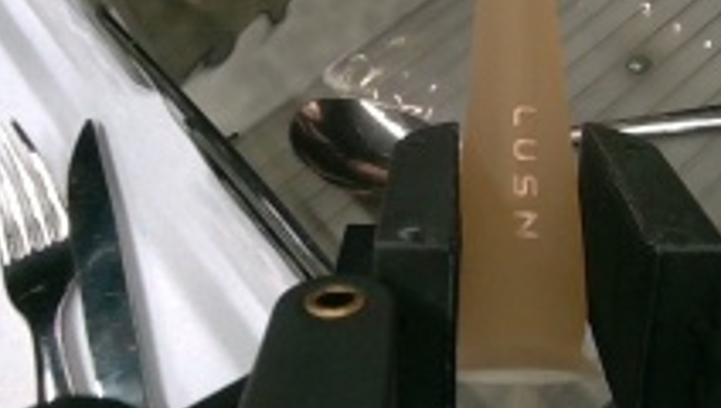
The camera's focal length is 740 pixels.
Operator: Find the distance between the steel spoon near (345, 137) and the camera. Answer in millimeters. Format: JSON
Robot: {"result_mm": 223}
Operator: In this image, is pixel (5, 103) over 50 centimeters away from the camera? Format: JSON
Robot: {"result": false}
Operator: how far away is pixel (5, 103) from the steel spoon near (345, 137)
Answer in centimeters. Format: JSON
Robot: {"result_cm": 13.8}
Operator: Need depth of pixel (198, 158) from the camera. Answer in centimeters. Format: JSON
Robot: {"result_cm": 25.2}
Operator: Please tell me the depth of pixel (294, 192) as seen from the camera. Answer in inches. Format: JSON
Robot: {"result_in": 9.3}
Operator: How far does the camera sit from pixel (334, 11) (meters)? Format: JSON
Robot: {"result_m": 0.243}
